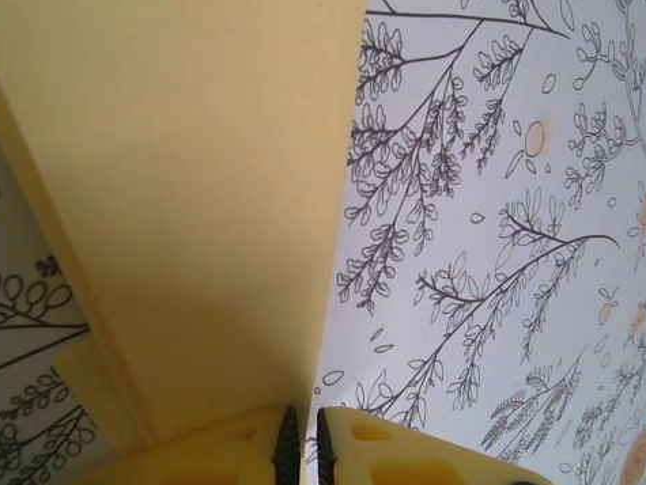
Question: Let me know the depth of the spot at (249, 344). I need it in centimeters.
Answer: I'd estimate 8.3 cm.

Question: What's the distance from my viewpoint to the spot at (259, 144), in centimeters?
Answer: It's 7.5 cm away.

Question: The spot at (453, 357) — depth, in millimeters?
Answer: The camera is 128 mm from the spot at (453, 357).

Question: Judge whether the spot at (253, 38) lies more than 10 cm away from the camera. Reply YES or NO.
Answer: NO.

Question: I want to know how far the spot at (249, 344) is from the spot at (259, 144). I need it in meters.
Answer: I'd say 0.031 m.

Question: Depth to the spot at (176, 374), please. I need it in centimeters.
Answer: Approximately 7.5 cm.

